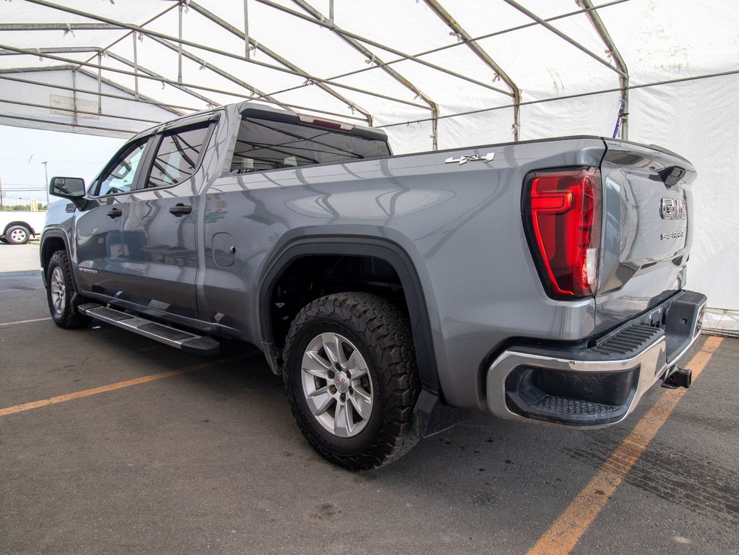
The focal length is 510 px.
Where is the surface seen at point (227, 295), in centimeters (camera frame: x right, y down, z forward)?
(-86, 11, 310)

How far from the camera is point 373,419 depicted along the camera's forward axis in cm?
233

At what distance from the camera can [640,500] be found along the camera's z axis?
234 centimetres

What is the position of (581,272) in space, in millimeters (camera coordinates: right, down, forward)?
(754, -19, 1819)

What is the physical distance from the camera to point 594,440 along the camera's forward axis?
2.98 m

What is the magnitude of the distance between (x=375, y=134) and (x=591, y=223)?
2.80 m

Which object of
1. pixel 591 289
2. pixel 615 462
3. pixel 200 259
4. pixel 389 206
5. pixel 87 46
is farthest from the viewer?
pixel 87 46

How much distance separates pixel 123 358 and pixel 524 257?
3844 mm

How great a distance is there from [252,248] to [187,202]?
0.81m

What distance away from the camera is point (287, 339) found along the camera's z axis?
2.74m

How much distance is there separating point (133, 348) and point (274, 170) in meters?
2.83

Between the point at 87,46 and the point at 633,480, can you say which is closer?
the point at 633,480

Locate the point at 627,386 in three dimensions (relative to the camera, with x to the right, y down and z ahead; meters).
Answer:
(0.93, 0.39, 1.85)

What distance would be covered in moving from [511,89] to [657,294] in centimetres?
700

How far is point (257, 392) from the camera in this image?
3721mm

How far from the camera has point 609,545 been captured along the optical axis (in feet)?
6.60

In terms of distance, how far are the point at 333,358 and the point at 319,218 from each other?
2.26ft

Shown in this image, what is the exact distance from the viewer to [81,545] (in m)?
1.99

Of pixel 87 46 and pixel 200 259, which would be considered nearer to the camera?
pixel 200 259

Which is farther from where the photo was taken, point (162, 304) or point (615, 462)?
point (162, 304)

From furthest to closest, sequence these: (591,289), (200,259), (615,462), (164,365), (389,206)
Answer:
(164,365) > (200,259) > (615,462) > (389,206) > (591,289)

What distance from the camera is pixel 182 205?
341 centimetres

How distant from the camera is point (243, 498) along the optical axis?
232 cm
